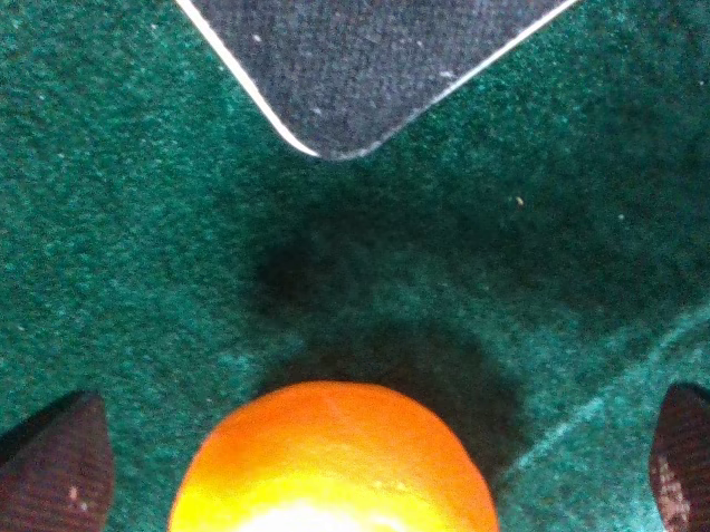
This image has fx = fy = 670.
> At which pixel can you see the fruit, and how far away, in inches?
(332, 461), 5 inches
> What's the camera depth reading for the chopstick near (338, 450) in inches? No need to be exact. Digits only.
Chopstick not found.
